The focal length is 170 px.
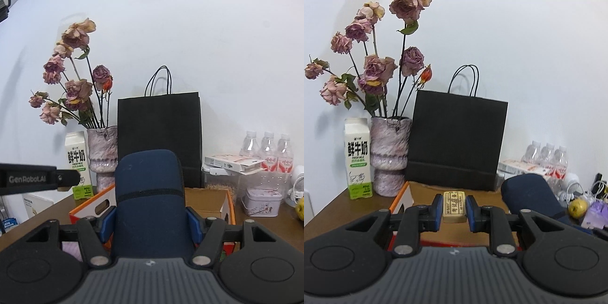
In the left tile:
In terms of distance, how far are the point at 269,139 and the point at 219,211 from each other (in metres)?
0.275

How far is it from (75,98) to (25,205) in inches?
43.40

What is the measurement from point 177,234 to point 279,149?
52.3 centimetres

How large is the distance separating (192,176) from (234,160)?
0.400 feet

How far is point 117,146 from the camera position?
0.540 metres

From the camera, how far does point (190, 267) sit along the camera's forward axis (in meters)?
0.049

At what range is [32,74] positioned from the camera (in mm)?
791

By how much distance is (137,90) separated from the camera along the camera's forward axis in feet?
1.977

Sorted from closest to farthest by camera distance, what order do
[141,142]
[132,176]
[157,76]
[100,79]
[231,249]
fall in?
1. [132,176]
2. [231,249]
3. [100,79]
4. [141,142]
5. [157,76]

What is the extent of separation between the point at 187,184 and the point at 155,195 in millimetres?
360

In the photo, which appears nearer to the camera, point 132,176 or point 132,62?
point 132,176

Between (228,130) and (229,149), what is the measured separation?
6.0 centimetres

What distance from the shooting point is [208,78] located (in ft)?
1.691

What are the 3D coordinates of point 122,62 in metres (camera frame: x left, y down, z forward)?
(0.112, -0.347, 0.604)

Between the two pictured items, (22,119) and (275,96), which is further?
(22,119)

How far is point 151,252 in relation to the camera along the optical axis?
0.322 ft

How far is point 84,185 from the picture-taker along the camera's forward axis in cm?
56.8

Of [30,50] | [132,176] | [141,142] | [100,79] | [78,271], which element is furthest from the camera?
[30,50]

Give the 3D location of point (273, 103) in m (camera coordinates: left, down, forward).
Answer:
(-0.392, -0.167, 0.450)

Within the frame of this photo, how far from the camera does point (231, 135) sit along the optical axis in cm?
52.1

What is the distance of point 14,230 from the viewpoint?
1.119 ft

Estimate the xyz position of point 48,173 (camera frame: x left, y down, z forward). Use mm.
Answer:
(76, 14, 110)

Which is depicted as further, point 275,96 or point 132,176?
point 275,96
